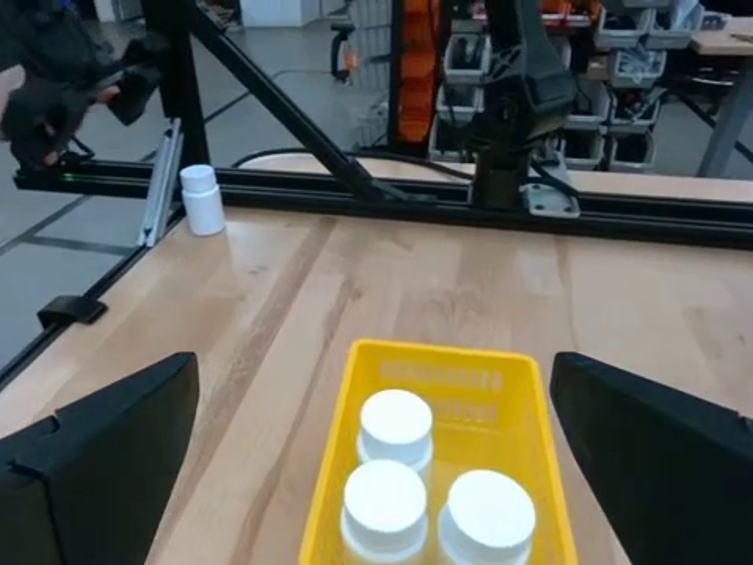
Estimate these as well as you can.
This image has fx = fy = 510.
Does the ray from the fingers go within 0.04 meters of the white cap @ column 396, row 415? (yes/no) No.
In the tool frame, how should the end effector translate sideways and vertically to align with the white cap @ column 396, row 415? The gripper should go 2.6 centimeters right and 9.5 centimeters down.
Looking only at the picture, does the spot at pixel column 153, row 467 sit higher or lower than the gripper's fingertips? In the picture, the spot at pixel column 153, row 467 appears lower than the gripper's fingertips.
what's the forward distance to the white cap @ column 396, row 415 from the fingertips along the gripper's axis 12.0 centimeters ahead.
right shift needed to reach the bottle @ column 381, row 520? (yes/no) Yes.
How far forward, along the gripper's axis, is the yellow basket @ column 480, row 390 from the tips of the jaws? 17.9 centimeters or so.
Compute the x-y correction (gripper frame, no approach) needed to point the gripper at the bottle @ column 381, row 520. To line the gripper up with the bottle @ column 381, row 520 in its own frame, it should move 1.4 centimeters right and 10.9 centimeters down.
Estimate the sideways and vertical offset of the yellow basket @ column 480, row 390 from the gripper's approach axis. Move 8.8 centimeters right and 11.7 centimeters down.
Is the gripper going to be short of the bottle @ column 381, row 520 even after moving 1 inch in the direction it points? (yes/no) Yes.
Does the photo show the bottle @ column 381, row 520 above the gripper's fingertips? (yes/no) No.
